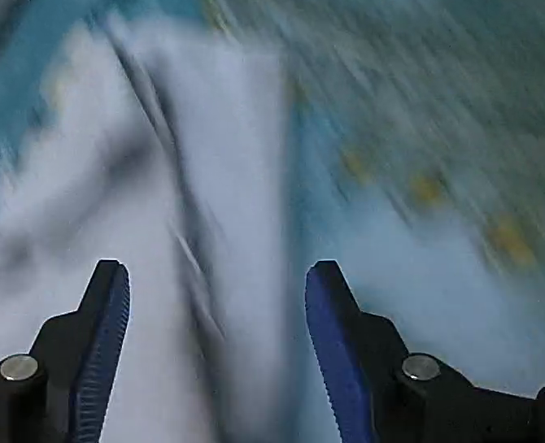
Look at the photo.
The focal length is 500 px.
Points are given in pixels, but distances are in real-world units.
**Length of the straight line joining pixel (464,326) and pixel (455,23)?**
approximately 8.9cm

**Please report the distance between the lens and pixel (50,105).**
approximately 32.3cm

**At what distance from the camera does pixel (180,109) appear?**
approximately 21.7cm

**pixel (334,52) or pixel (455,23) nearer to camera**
pixel (455,23)

